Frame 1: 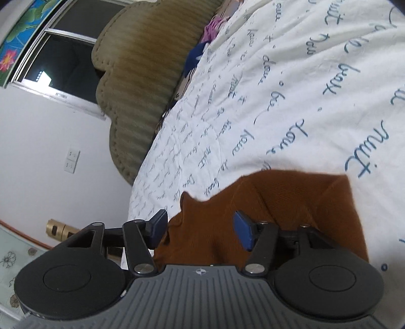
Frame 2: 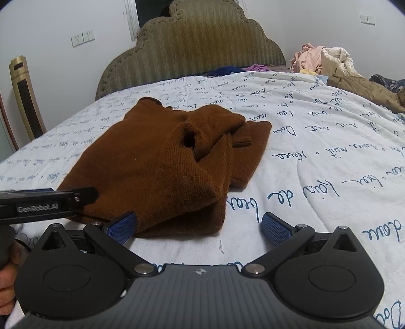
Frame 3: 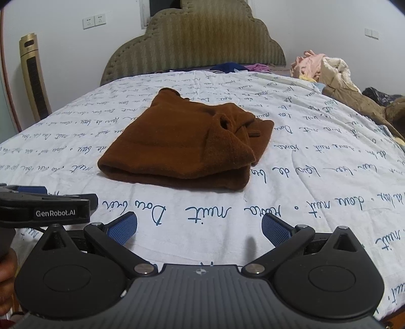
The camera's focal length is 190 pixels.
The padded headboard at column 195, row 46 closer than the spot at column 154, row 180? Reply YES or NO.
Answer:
NO
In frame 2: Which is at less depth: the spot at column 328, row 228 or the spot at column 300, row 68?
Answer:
spot at column 328, row 228
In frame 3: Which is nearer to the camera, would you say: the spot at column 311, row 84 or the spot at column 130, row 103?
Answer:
spot at column 130, row 103
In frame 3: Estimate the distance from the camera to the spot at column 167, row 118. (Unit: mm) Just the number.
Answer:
296
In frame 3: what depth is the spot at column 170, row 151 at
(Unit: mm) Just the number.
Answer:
237
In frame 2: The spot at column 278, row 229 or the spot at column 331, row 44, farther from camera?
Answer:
spot at column 331, row 44
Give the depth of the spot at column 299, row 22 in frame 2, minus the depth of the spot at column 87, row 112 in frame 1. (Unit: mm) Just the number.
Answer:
319
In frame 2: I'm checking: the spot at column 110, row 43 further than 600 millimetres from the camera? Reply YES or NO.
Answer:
YES
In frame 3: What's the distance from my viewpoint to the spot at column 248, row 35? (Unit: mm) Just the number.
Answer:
1541
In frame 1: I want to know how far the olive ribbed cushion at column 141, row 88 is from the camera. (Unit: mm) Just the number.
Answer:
1235
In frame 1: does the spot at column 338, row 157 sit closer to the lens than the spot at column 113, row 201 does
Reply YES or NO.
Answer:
YES
